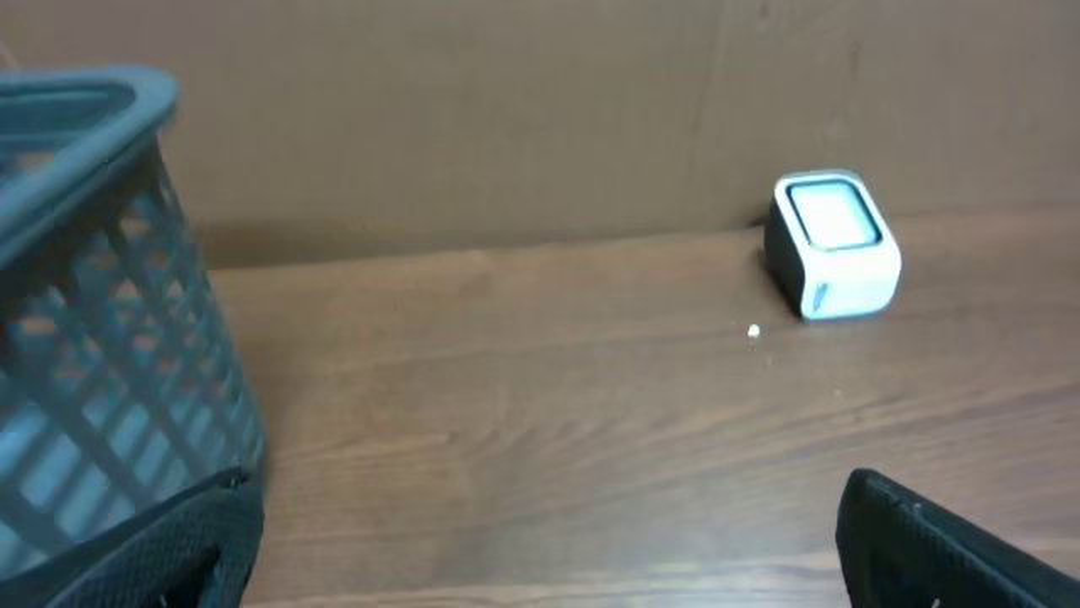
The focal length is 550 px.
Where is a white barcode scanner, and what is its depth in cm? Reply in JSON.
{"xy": [831, 244], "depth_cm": 49.0}
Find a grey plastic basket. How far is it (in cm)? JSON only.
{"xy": [129, 412], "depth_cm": 24.0}
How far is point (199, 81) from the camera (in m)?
0.513
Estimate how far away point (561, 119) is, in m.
0.547
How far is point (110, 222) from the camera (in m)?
0.226
